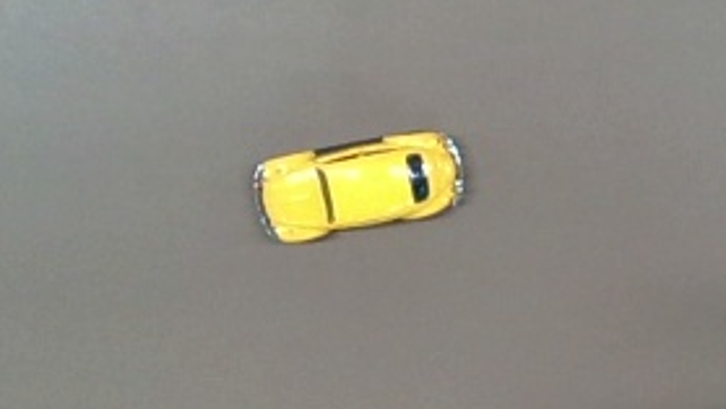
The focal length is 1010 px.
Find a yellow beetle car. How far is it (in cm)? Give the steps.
Position in the image: (357, 183)
Endpoints: (259, 205), (461, 166)
Size in the image = √((461 − 259)² + (205 − 166)²) = 206 px
Actual size ≈ 11.1 cm
Distance from the camera = focal length × actual size / size in the image = 1010 × 11.1 / 206 = 54.4 cm
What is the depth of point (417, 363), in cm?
58.1
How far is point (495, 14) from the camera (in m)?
0.55
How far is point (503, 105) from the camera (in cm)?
55.8
